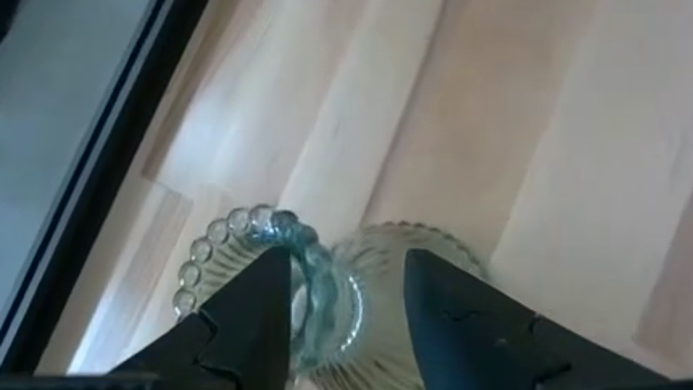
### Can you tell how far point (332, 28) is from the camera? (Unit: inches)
8.8 in

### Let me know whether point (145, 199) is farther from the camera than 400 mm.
No

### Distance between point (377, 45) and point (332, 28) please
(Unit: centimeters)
2.5 cm

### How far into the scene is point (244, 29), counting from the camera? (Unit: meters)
0.245 m

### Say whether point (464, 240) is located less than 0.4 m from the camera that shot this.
Yes

